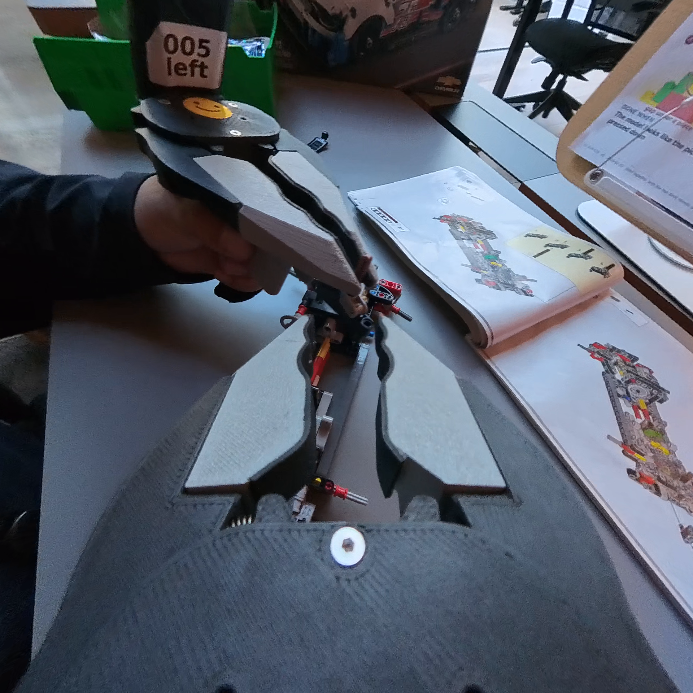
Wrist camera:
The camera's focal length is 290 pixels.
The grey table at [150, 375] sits 24.8 centimetres from the camera.
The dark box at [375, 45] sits 52.9 centimetres from the camera.
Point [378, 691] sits 3.6 centimetres from the camera.
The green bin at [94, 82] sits 38.3 centimetres from the camera.
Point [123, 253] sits 23.0 centimetres from the camera.
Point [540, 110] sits 187.7 centimetres from the camera.
